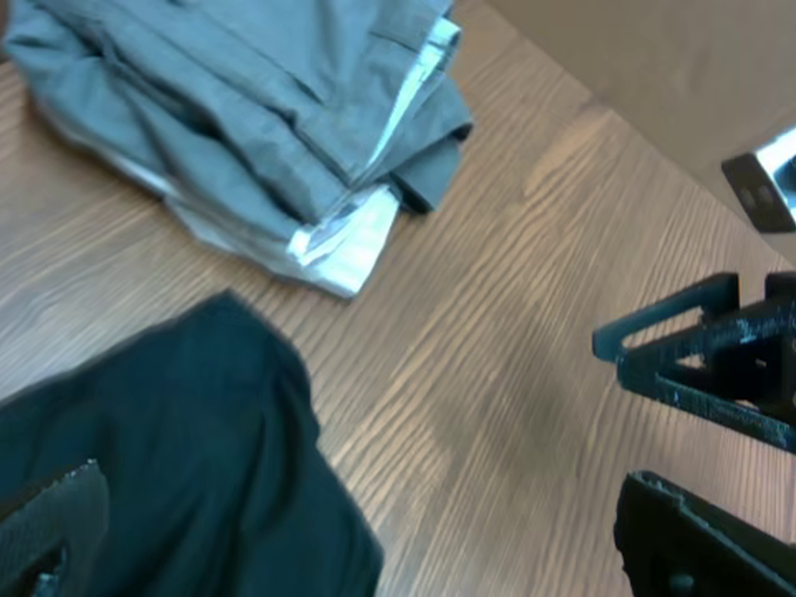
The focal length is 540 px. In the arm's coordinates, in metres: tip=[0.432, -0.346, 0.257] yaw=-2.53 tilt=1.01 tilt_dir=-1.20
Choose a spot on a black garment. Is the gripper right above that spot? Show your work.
Black garment: at (236, 521)
Going straight down, the gripper lands at: (201, 561)
Gap right in the picture: about 0.016 m
Gap up in the picture: about 0.021 m
Picture right, in the arm's axes = (cos(yaw), sin(yaw)) = (cos(-2.53), sin(-2.53)) = (-0.819, -0.574)
Picture up, in the arm's axes = (-sin(yaw), cos(yaw)) = (0.574, -0.819)
Move = gap right * picture right + gap up * picture up = 0.016 * (-0.819, -0.574) + 0.021 * (0.574, -0.819) = (-0.001, -0.026) m
Target = tip + move = (0.432, -0.346) + (-0.001, -0.026) = (0.431, -0.372) m
Distance to move = sqrt((-0.001)^2 + (-0.026)^2) = 0.026 m
Lined up (within 0.02 m)? 0.026 >= 0.02, so no
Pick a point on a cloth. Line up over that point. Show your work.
Cloth: at (269, 106)
Going straight down, the gripper lands at: (201, 561)
Gap right in the picture: about -0.008 m, ignoring height (the point only appears right of the landing spot because of the viewpoint)
Gap up in the picture: about 0.253 m
Picture right, in the arm's axes = (cos(yaw), sin(yaw)) = (cos(-2.53), sin(-2.53)) = (-0.819, -0.574)
Picture up, in the arm's axes = (-sin(yaw), cos(yaw)) = (0.574, -0.819)
Move = gap right * picture right + gap up * picture up = -0.008 * (-0.819, -0.574) + 0.253 * (0.574, -0.819) = (0.152, -0.203) m
Target = tip + move = (0.432, -0.346) + (0.152, -0.203) = (0.584, -0.549) m
Distance to move = sqrt(0.152^2 + (-0.203)^2) = 0.254 m
Lined up before moving (within 0.02 m)? 0.254 >= 0.02, so no
